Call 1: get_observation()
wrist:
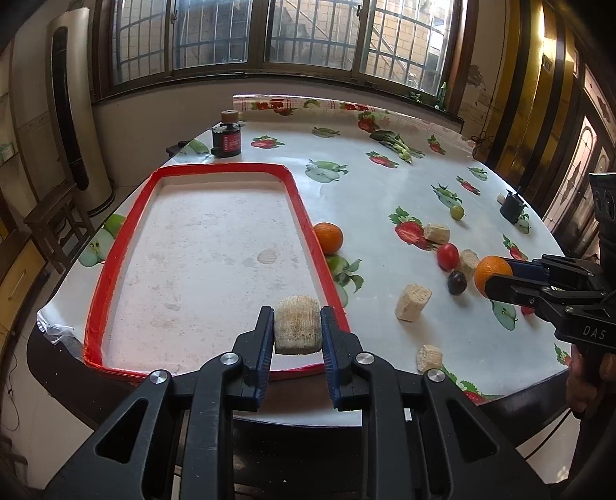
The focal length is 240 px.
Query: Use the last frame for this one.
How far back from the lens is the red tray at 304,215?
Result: 10.6 in
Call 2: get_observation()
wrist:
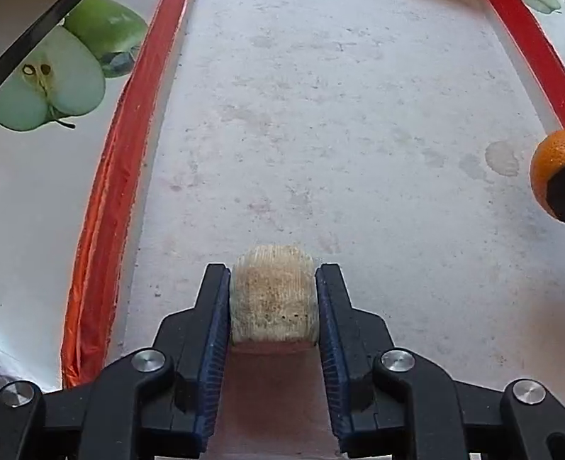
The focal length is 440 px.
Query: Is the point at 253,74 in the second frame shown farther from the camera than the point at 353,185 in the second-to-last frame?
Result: no
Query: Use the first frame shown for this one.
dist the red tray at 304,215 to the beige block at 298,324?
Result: 7.1 in
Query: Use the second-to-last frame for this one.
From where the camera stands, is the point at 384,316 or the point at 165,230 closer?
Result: the point at 384,316
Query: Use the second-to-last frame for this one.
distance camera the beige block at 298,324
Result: 4.2 in
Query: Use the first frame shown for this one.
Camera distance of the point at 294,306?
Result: 4.5 in
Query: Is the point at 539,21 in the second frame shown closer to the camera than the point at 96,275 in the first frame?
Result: no
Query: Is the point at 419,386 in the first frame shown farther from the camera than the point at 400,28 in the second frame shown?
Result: no
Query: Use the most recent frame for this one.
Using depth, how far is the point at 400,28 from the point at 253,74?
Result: 3.8 in
